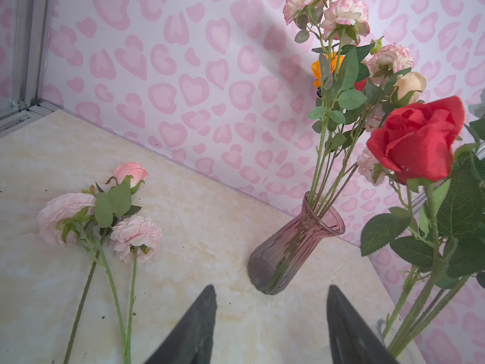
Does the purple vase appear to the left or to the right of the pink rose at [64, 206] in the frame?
Right
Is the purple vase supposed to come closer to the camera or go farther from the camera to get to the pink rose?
Closer
